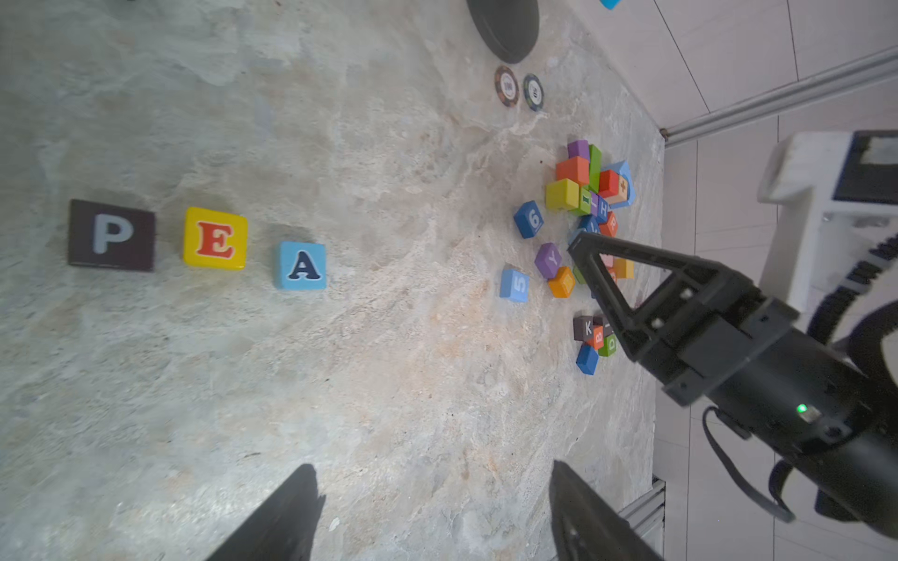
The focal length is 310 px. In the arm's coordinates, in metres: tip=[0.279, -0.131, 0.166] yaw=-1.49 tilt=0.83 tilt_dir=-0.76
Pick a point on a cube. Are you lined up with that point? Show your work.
Cube: pixel (301, 266)
Where the gripper would land, going straight down: (293, 383)
Error right in the picture ≈ -0.002 m
Error up in the picture ≈ 0.072 m
Picture right, in the arm's axes = (cos(yaw), sin(yaw)) = (cos(-1.49), sin(-1.49)) = (0.081, -0.997)
Picture up, in the arm's axes = (-sin(yaw), cos(yaw)) = (0.997, 0.081)
Move = error right * picture right + error up * picture up = -0.002 * (0.081, -0.997) + 0.072 * (0.997, 0.081) = (0.072, 0.008) m
New position = tip + move = (0.279, -0.131) + (0.072, 0.008) = (0.351, -0.123) m
Distance to move = sqrt(0.072^2 + 0.008^2) = 0.072 m
Lined up (within 0.02 m)? 0.072 >= 0.02, so no
